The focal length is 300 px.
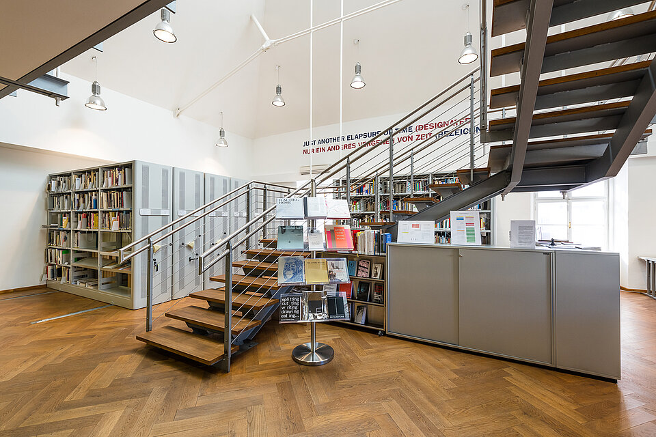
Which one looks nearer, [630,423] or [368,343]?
[630,423]

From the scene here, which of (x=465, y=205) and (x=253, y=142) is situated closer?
(x=465, y=205)

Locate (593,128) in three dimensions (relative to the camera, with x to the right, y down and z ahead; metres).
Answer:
(2.17, -0.73, 2.46)

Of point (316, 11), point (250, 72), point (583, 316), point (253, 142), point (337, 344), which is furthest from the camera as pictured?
point (253, 142)

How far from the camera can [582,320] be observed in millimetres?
2621

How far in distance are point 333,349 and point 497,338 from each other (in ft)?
5.32

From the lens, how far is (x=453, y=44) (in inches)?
233

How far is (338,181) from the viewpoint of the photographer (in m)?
7.05

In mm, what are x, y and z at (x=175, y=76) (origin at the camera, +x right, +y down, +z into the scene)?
(-3350, -3124, 6633)

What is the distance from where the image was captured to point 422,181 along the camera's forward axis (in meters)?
6.33

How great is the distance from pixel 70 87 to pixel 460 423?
752 centimetres

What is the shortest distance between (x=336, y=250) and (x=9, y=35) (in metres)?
2.48

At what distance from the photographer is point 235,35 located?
6676mm

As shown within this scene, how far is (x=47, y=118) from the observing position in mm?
5266

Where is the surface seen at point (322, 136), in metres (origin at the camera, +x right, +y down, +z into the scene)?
(-0.14, -2.25, 8.30)

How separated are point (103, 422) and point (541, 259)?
3.69m

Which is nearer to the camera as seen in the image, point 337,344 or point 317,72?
point 337,344

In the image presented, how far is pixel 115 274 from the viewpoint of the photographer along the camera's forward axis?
5438 millimetres

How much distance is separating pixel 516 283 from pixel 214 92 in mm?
7555

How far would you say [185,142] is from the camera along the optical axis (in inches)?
300

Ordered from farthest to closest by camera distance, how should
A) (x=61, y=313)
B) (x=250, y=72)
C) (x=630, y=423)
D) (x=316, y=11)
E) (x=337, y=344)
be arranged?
(x=250, y=72)
(x=316, y=11)
(x=61, y=313)
(x=337, y=344)
(x=630, y=423)

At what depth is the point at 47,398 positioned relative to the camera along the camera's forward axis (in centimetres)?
226

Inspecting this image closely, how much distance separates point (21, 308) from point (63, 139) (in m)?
2.94
